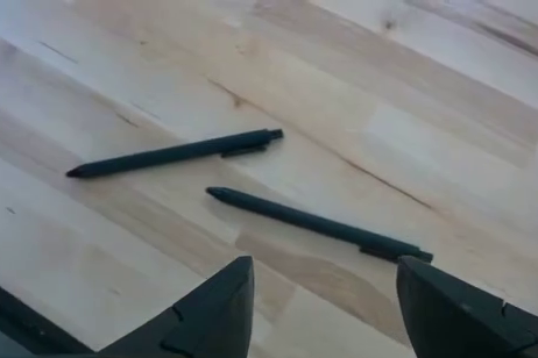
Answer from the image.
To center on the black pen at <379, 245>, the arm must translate right.
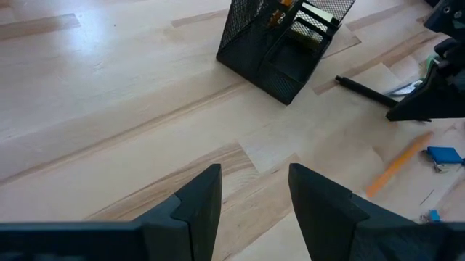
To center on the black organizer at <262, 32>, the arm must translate right.
